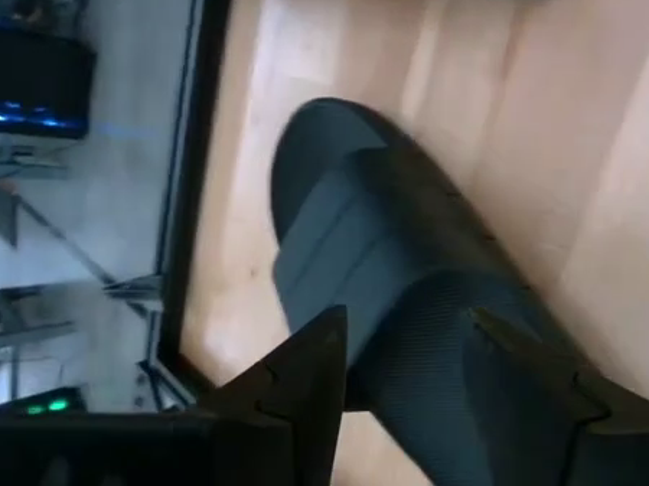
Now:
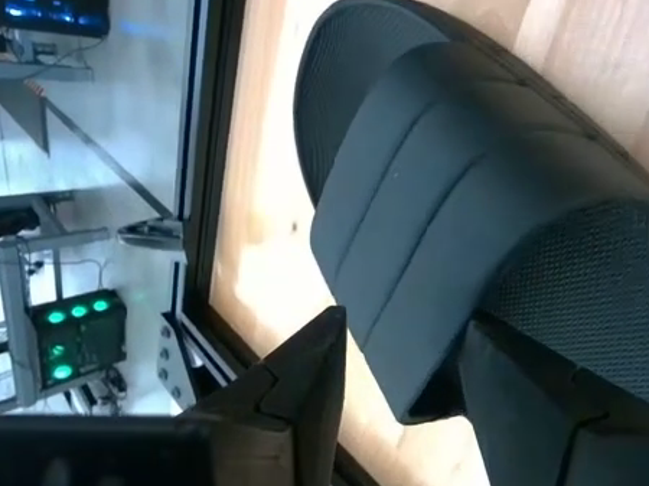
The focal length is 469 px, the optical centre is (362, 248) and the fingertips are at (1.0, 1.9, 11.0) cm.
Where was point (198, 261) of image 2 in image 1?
[172, 310]
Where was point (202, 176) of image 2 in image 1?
[179, 237]
